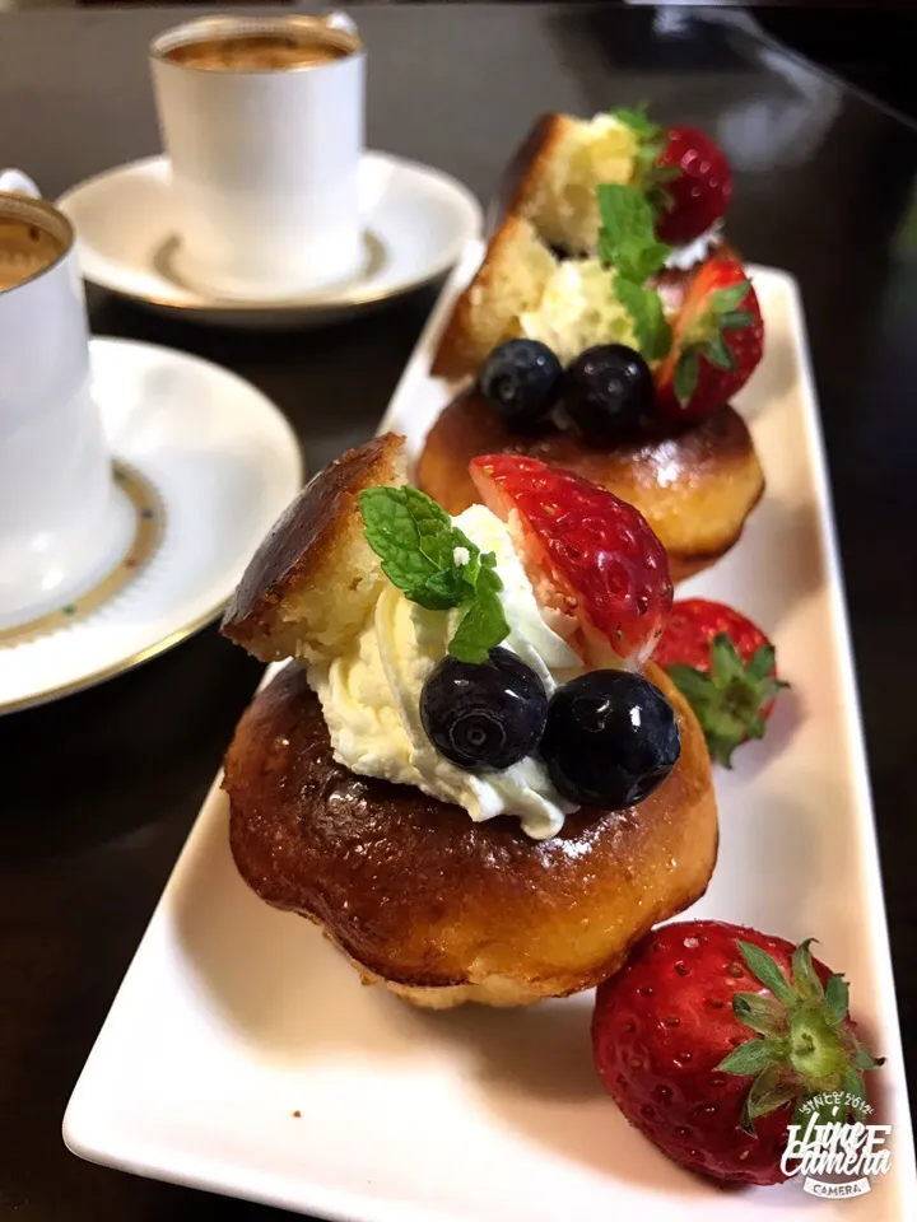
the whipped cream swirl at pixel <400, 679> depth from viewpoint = 24 centimetres
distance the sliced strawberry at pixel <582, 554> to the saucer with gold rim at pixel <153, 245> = 24 centimetres
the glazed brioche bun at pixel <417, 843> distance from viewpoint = 25 centimetres
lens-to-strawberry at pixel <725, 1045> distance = 23 centimetres
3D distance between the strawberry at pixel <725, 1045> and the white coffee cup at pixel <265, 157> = 25 centimetres
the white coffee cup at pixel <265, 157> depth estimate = 40 centimetres
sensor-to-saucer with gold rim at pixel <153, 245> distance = 45 centimetres
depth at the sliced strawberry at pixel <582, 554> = 25 centimetres
